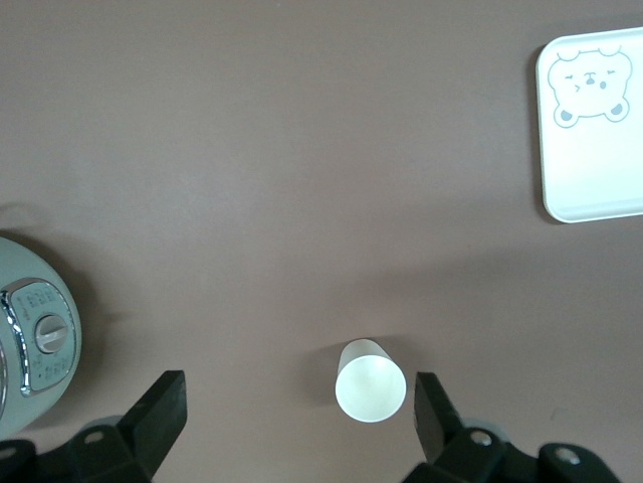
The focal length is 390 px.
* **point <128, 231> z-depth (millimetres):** 485
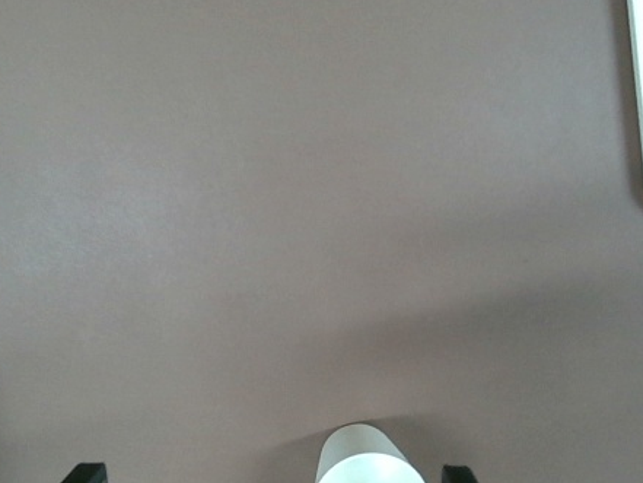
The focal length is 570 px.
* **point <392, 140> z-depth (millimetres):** 427
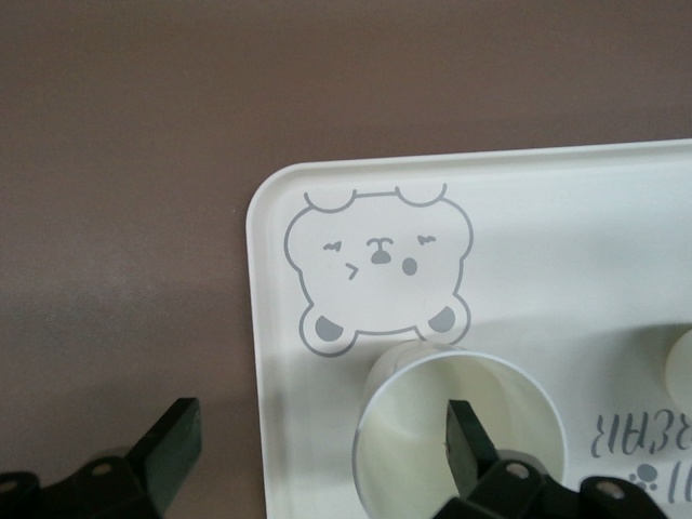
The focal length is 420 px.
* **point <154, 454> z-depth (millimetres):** 116
